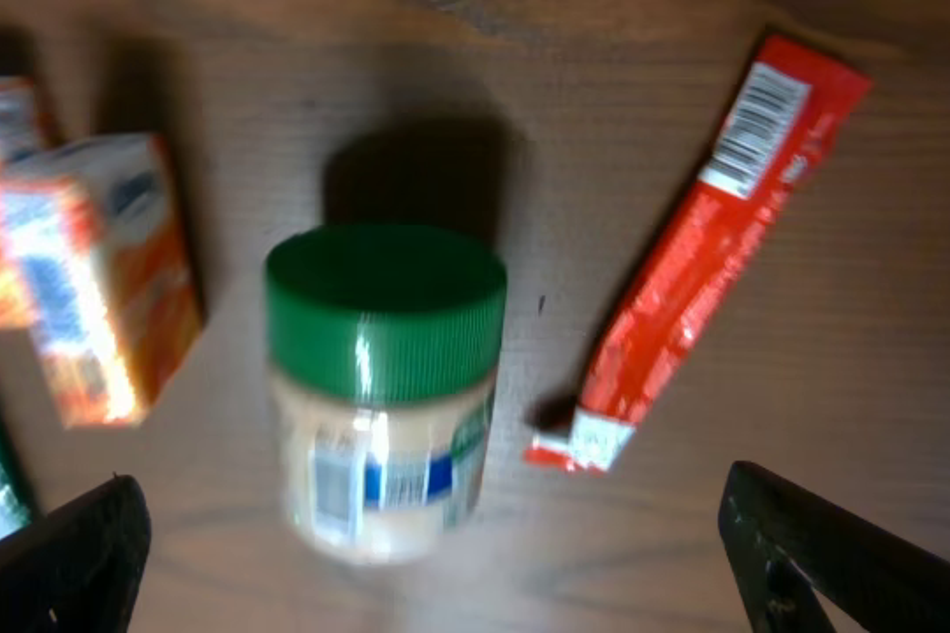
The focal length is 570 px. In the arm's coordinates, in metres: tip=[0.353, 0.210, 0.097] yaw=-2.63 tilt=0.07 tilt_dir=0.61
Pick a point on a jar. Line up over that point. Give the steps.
Jar: pixel (386, 291)
Where the gripper would land: (436, 378)
Offset right in the image ~ -0.013 m
Offset up in the image ~ 0.018 m
Image right, in the arm's axes = (cos(yaw), sin(yaw)) = (cos(-2.63), sin(-2.63)) = (-0.872, -0.490)
Image up, in the arm's axes = (-sin(yaw), cos(yaw)) = (0.490, -0.872)
Move = offset right * image right + offset up * image up = -0.013 * (-0.872, -0.490) + 0.018 * (0.490, -0.872) = (0.020, -0.009) m
Goal = tip + move = (0.353, 0.210) + (0.020, -0.009) = (0.373, 0.201) m
Length of the move = sqrt(0.020**2 + (-0.009)**2) = 0.022 m
Lined up before the move (within 0.02 m)? 0.022 >= 0.02, so no
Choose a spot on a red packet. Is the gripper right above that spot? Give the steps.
Red packet: pixel (801, 94)
Where the gripper would land: (436, 378)
Offset right in the image ~ 0.095 m
Offset up in the image ~ 0.060 m
Image right, in the arm's axes = (cos(yaw), sin(yaw)) = (cos(-2.63), sin(-2.63)) = (-0.872, -0.490)
Image up, in the arm's axes = (-sin(yaw), cos(yaw)) = (0.490, -0.872)
Move = offset right * image right + offset up * image up = 0.095 * (-0.872, -0.490) + 0.060 * (0.490, -0.872) = (-0.053, -0.099) m
Goal = tip + move = (0.353, 0.210) + (-0.053, -0.099) = (0.300, 0.111) m
Length of the move = sqrt((-0.053)**2 + (-0.099)**2) = 0.112 m
Lined up (within 0.02 m)? 0.112 >= 0.02, so no
